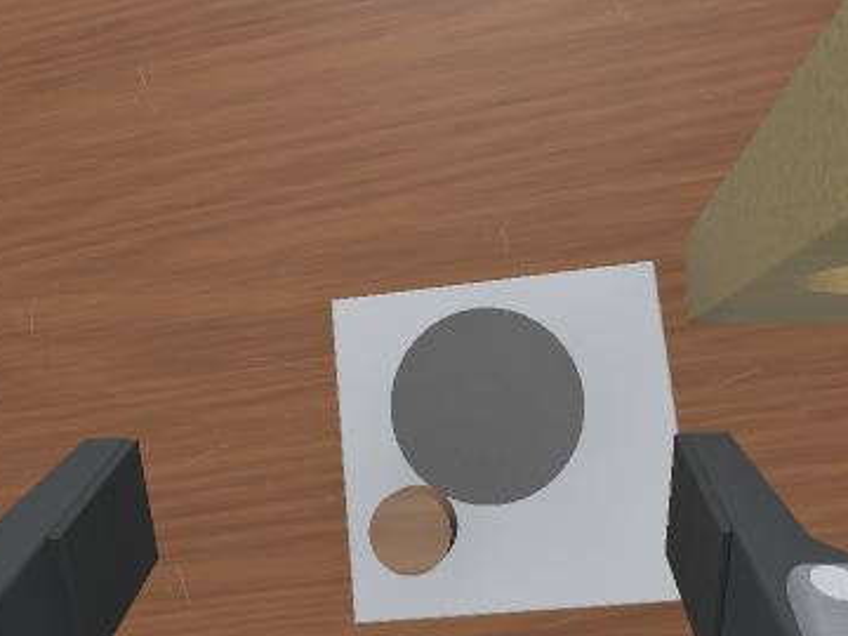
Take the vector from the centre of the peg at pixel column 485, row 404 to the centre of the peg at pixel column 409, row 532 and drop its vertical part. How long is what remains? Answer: around 0.042 metres
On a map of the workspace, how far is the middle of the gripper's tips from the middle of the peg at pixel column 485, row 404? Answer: around 0.013 metres
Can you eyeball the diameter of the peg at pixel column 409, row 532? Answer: around 0.021 metres
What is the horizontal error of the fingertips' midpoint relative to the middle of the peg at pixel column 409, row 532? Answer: around 0.029 metres
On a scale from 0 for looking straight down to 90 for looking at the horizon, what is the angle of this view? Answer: around 13 degrees
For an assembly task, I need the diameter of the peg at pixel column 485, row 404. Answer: around 0.036 metres
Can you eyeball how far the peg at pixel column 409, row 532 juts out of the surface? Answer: around 0.011 metres
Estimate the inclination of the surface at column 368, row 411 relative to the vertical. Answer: around 90 degrees
